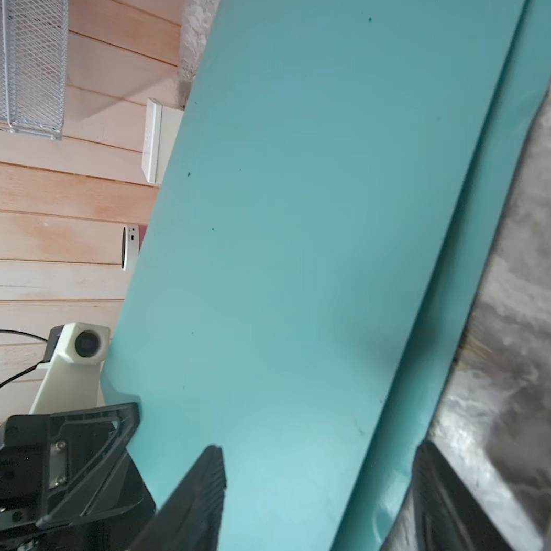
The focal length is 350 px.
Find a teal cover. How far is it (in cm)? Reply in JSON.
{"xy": [384, 477], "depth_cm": 11.9}
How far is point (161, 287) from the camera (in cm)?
23.5
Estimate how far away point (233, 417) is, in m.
0.160
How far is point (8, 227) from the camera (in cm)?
53.3
